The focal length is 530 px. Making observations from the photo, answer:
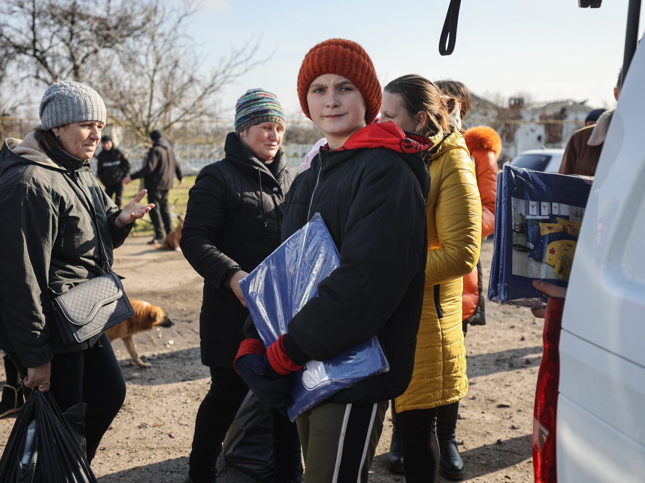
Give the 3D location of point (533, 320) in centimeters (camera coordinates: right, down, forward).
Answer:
(237, 89, 598)

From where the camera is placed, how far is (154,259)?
347 inches

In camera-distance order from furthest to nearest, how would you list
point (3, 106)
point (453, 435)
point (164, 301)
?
point (3, 106) > point (164, 301) > point (453, 435)

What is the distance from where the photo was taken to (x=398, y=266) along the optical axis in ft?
5.06

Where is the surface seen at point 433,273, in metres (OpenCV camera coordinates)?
(0.49, 0.14, 2.33)

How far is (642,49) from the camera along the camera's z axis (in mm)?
1224

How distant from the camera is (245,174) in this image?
2.80 metres

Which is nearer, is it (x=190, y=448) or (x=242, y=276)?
(x=242, y=276)

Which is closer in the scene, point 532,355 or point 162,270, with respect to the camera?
point 532,355

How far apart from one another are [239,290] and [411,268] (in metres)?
1.11

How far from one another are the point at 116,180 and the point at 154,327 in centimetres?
770

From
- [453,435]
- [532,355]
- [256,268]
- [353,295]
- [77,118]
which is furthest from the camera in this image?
[532,355]

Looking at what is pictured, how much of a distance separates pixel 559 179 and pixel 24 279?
6.85 ft

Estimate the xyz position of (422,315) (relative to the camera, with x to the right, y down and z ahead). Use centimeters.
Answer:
(45, 34, 240)

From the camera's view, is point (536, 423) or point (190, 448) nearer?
point (536, 423)

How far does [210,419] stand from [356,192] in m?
1.64

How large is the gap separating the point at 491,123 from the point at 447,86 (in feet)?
59.8

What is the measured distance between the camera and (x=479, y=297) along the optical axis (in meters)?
3.15

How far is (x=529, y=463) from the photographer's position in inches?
126

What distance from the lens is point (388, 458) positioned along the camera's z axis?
324 centimetres

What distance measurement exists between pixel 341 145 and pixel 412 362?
0.79m

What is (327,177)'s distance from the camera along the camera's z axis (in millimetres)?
1795

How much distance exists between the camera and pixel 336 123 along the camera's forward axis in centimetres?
186
